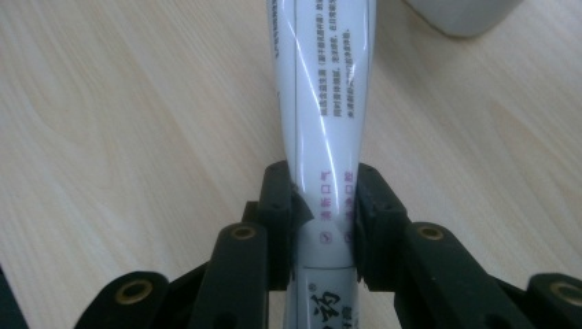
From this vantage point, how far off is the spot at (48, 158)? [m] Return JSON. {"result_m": 0.162}
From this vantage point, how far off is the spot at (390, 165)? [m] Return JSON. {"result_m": 0.159}
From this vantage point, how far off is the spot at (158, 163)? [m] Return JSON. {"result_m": 0.161}
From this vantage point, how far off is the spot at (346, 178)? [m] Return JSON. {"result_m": 0.086}
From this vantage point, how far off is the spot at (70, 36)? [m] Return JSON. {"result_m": 0.176}
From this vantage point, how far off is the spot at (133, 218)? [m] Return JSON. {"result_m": 0.155}
